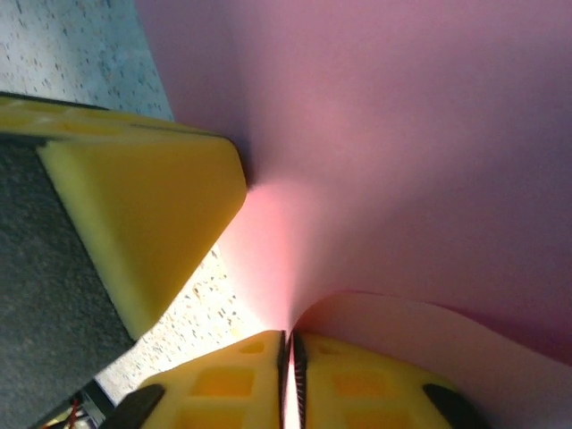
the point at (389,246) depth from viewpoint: 6.5 cm
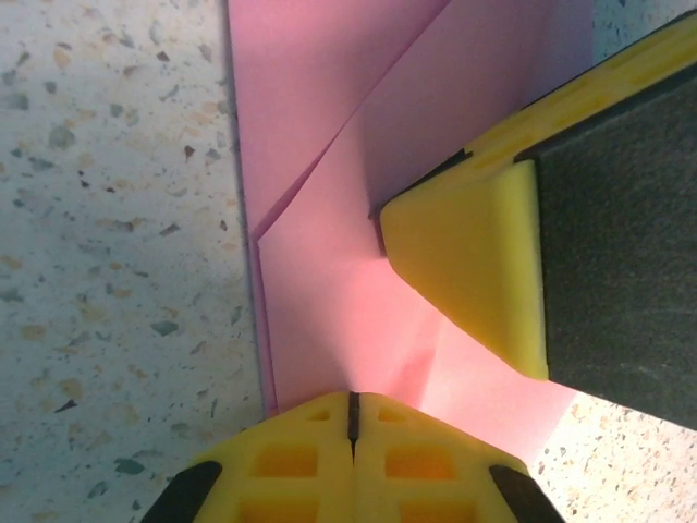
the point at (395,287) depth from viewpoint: 9.6 cm
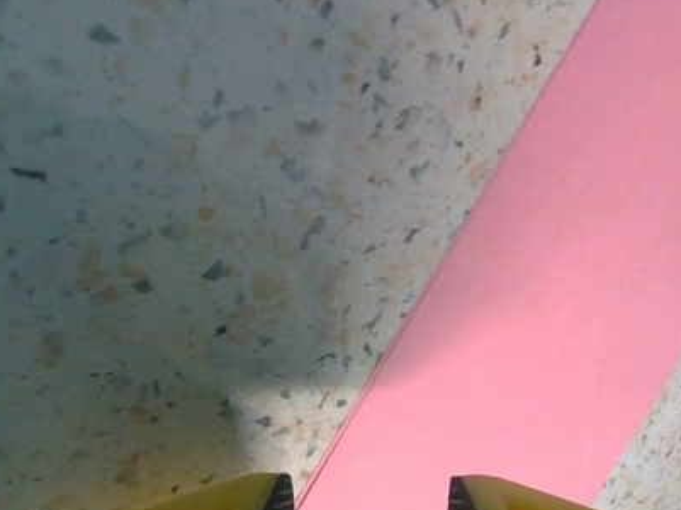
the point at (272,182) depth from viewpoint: 8.0 cm
